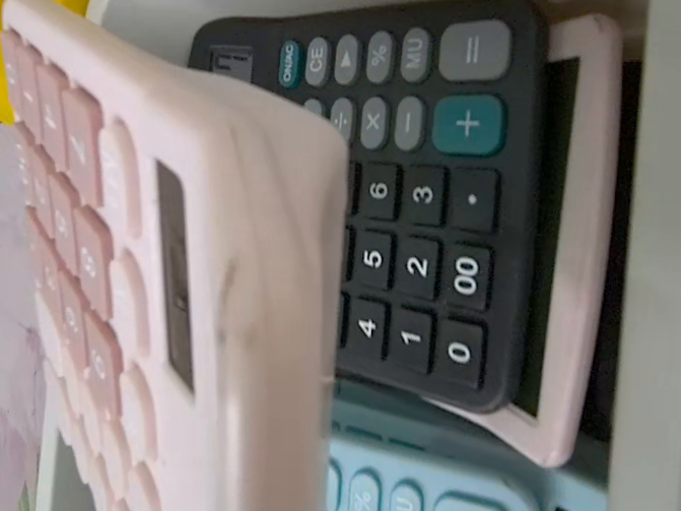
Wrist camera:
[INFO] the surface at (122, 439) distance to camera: 5.2 in
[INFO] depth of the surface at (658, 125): 5.3 in
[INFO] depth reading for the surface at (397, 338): 9.0 in
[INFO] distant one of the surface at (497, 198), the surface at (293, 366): the surface at (497, 198)
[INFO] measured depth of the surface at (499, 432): 8.7 in
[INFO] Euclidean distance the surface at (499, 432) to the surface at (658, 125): 4.5 in
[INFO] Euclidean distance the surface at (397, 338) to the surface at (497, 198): 2.1 in
